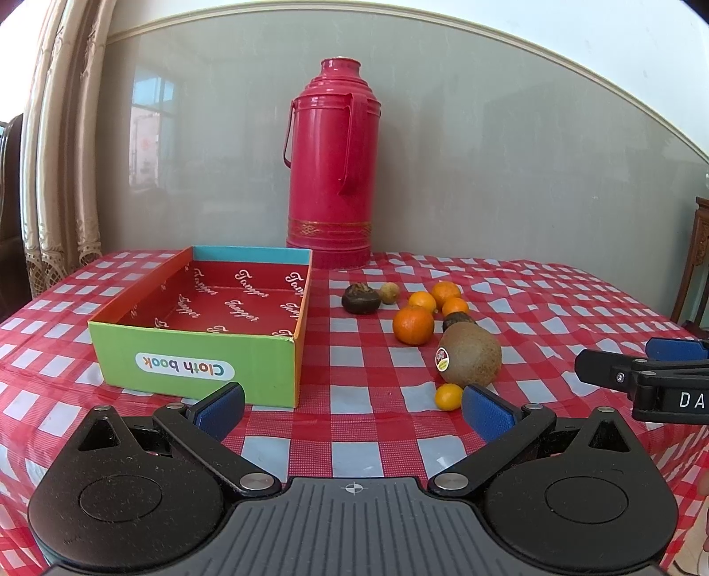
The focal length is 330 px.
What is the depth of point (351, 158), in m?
0.438
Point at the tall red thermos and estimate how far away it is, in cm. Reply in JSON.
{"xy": [333, 169], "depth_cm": 46.8}
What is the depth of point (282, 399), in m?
0.220
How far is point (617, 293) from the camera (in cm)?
54.8
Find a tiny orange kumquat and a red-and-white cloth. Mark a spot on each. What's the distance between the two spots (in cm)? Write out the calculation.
Tiny orange kumquat: pixel (449, 395), depth ≈ 23.0 cm
Red-and-white cloth: pixel (364, 399), depth ≈ 24.2 cm
Offset in the image plane ≈ 6.2 cm
Depth offset = 24.2 - 23.0 = 1.2 cm
Distance = √(offset in the image plane² + depth offset²) = √(6.2² + 1.2²) = 6.3 cm
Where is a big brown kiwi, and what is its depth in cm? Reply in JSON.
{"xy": [471, 353], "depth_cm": 24.5}
